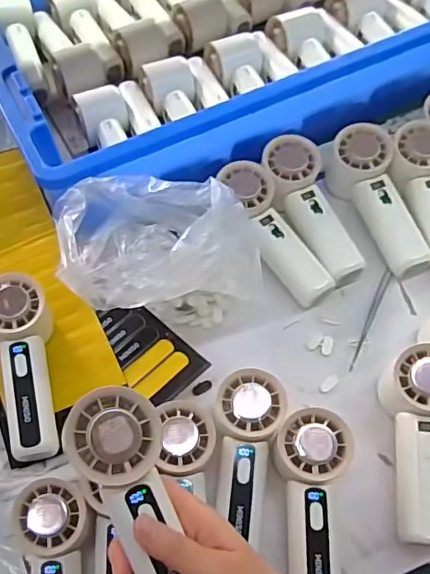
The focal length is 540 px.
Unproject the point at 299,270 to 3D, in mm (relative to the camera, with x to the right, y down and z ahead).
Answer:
(77, -10, 539)

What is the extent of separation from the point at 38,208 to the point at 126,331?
6.89 inches

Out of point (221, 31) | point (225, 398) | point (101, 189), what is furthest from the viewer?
point (221, 31)

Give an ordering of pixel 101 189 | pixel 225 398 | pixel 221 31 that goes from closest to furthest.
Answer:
pixel 225 398
pixel 101 189
pixel 221 31

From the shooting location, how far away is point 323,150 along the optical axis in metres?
0.599

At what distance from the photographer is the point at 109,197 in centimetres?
50.0

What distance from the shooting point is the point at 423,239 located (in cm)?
56.5

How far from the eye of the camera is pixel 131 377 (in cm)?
46.5

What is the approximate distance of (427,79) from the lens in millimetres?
700

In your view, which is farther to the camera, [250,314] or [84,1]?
[84,1]

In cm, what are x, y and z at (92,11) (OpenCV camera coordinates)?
(-17.3, -36.0, 78.7)

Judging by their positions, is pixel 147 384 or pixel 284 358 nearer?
pixel 147 384

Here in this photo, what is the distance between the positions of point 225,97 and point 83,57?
0.634ft

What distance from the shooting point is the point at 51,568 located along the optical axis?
1.206ft

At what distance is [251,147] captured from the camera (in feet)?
2.067

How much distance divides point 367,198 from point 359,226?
27 millimetres

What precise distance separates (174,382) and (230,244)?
0.129 m

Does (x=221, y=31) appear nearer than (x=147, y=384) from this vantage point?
No

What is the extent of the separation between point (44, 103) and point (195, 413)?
0.471 m

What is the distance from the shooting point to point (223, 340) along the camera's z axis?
0.521 meters

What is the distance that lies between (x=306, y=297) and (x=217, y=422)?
16.6 centimetres

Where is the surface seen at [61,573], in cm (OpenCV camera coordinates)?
(-11.6, 21.8, 36.7)

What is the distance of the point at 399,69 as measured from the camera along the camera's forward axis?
67.9 centimetres
